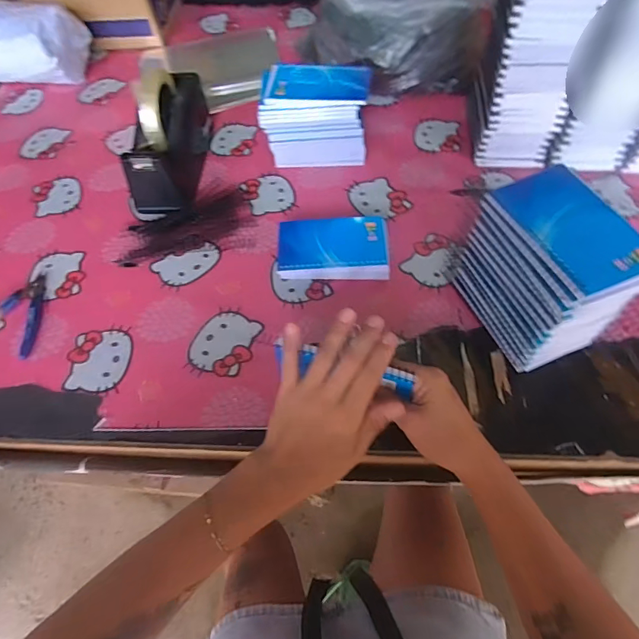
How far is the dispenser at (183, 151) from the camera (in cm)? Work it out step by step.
Endpoints: (188, 72), (145, 220)
Real size ≈ 21.8 cm
Size in pixels = √((188 − 145)² + (220 − 72)²) = 154 px
Focal length ≈ 440 px
Depth = focal length × real size / size in pixels = 440 × 21.8 / 154 = 62.3 cm
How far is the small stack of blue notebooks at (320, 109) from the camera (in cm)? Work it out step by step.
Endpoints: (259, 103), (366, 103)
Real size ≈ 15.3 cm
Size in pixels = 366 − 259 = 107 px
Depth = focal length × real size / size in pixels = 440 × 15.3 / 107 = 62.9 cm
